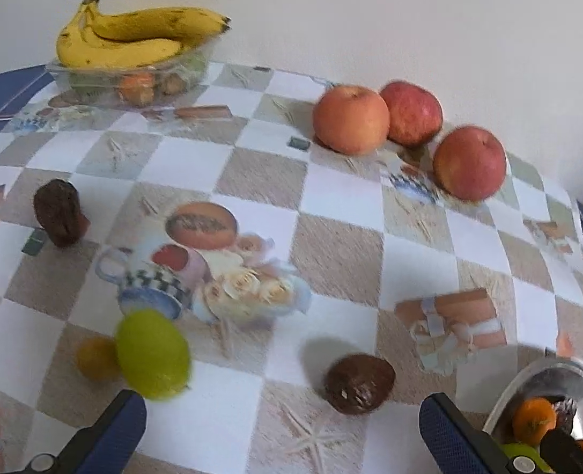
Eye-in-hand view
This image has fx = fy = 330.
Distance to point (171, 157) exceeds distance to point (412, 350) by how much?
=> Approx. 0.066m
Distance to point (190, 125) exceeds distance to point (54, 300) by how much?
=> Approx. 0.124m
Distance to point (108, 110) exceeds distance to point (44, 263) by how much?
=> Approx. 0.118m
Distance of point (332, 327) from the lens?
=> Approx. 0.204m
Determine the distance from point (44, 263) to point (54, 300).
=> Approx. 0.035m
What is the Euclidean distance between point (108, 110) and point (332, 327)?
=> Approx. 0.327m
